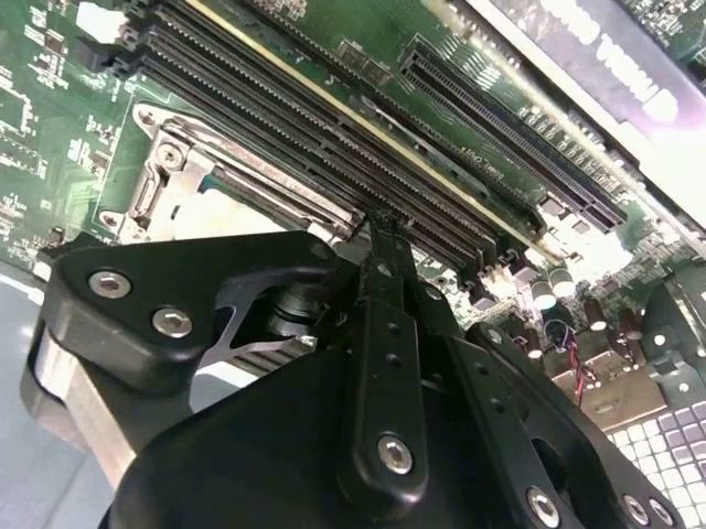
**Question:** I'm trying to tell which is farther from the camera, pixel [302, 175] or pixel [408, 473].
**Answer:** Pixel [302, 175].

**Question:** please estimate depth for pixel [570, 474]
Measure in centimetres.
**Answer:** 8.7 centimeters.

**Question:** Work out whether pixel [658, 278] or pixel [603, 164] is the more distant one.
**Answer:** Pixel [658, 278].

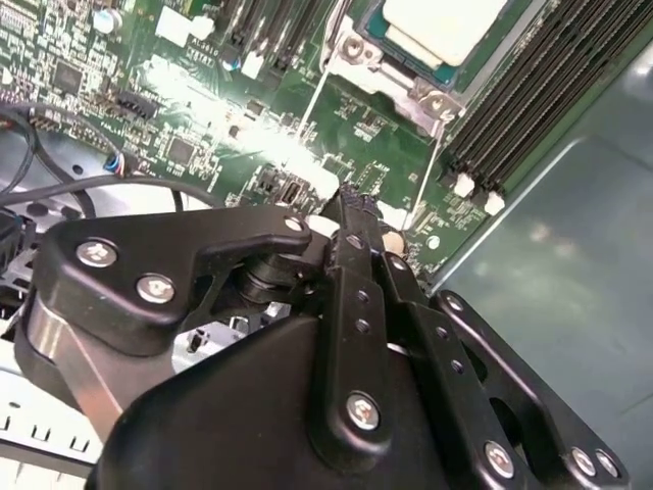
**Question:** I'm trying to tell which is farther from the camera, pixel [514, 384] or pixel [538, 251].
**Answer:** Pixel [538, 251].

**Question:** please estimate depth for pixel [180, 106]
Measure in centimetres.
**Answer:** 19.4 centimeters.

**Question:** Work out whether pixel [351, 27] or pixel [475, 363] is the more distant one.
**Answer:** Pixel [351, 27].

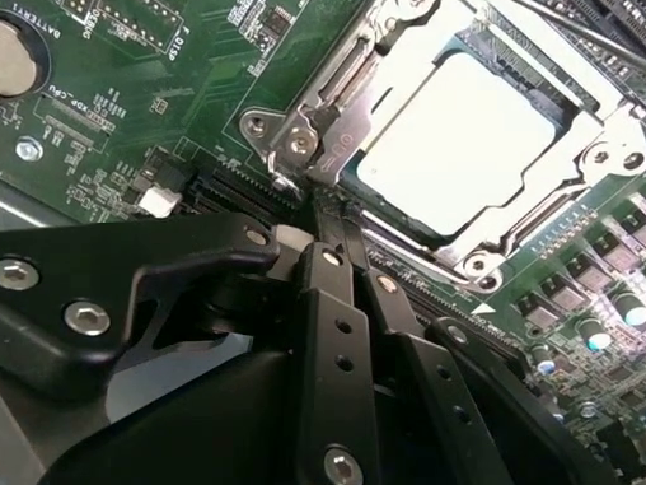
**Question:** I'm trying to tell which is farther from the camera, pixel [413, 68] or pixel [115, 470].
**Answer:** Pixel [413, 68].

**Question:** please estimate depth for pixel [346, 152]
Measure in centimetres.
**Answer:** 14.1 centimeters.

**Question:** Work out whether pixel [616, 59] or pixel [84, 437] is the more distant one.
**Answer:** Pixel [616, 59].

